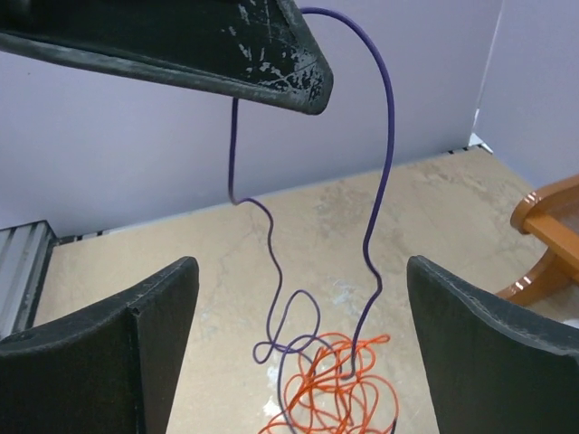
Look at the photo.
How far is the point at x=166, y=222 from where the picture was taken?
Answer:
59.6 cm
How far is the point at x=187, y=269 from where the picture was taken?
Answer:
13.8 cm
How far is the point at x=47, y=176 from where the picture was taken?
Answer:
56.5 cm
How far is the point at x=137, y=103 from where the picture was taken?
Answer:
53.4 cm
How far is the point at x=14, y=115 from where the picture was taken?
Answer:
50.5 cm
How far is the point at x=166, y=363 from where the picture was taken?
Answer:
11.6 cm
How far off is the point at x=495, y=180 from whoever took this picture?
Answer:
60.0 cm
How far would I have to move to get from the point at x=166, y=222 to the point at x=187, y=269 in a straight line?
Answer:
48.3 cm
